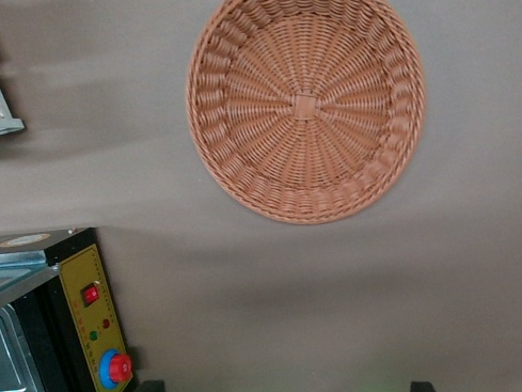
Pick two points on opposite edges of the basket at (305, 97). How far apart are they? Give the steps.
True span ≈ 28.8 cm
Edge pixels: (188, 108), (423, 108)
Apparent span = 423 - 188 = 235 px
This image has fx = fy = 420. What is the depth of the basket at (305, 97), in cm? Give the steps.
Depth = focal length · true span / apparent span = 420 · 28.8 / 235 = 51.5 cm
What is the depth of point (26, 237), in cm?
57.4
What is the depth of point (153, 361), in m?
0.68
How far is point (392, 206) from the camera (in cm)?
59.9
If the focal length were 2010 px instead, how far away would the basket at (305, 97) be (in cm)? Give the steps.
Depth = focal length · true span / apparent span = 2010 · 28.8 / 235 = 246.3 cm
